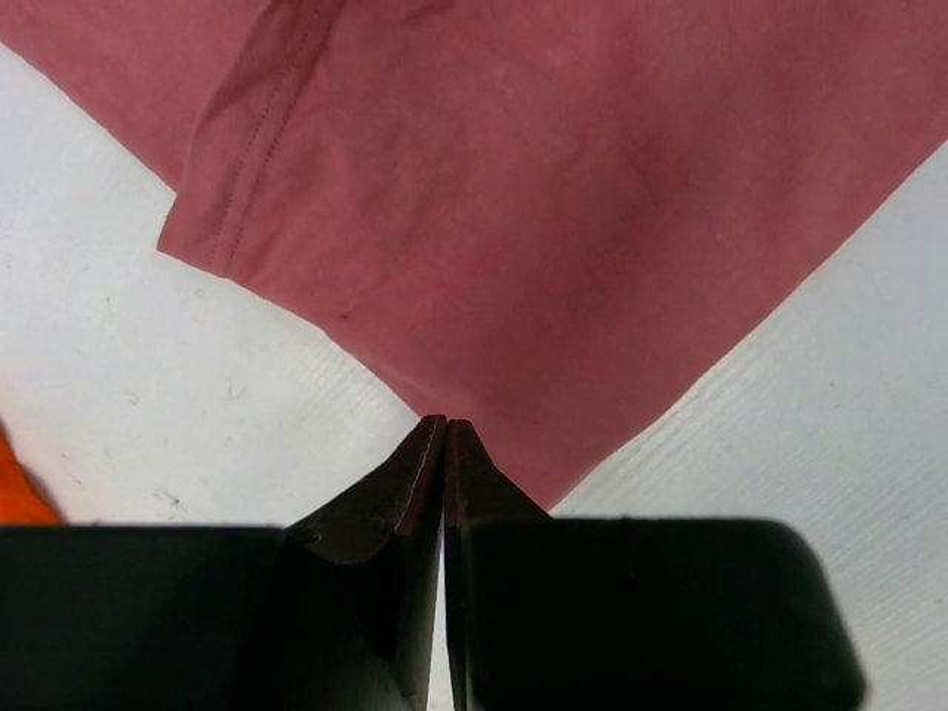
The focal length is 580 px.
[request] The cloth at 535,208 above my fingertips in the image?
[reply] Yep.
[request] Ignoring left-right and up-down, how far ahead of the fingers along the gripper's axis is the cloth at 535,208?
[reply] Looks like 80 mm.
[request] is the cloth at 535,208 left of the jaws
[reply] nope
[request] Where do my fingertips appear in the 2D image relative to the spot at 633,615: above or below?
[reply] In the 2D image, the fingertips are above the spot at 633,615.
